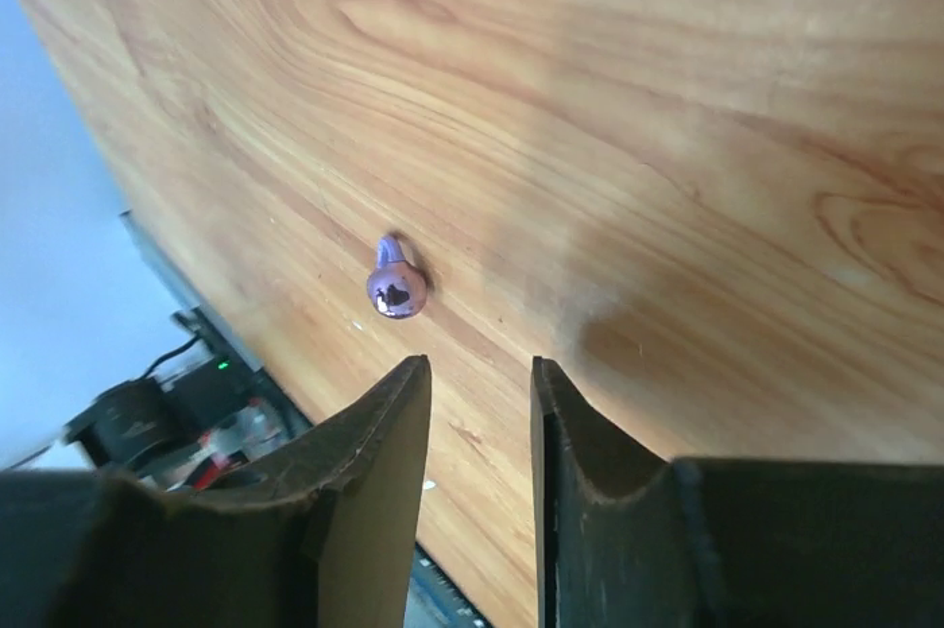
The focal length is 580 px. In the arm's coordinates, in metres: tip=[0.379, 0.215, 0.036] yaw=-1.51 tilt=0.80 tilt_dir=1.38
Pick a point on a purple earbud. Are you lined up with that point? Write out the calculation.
Purple earbud: pixel (395, 283)
Where the gripper would land if lowered vertically: (528, 331)
Offset right in the image ≈ -0.048 m
Offset up in the image ≈ -0.004 m
Image right, in the arm's axes = (cos(yaw), sin(yaw)) = (cos(-1.51), sin(-1.51)) = (0.061, -0.998)
Image up, in the arm's axes = (-sin(yaw), cos(yaw)) = (0.998, 0.061)
Move = offset right · image right + offset up · image up = -0.048 · (0.061, -0.998) + (-0.004) · (0.998, 0.061) = (-0.007, 0.048) m
Target = tip + move = (0.379, 0.215) + (-0.007, 0.048) = (0.372, 0.263) m
Length of the move = √((-0.007)² + 0.048²) = 0.049 m
Lined up (within 0.02 m)? 0.049 ≥ 0.02, so no
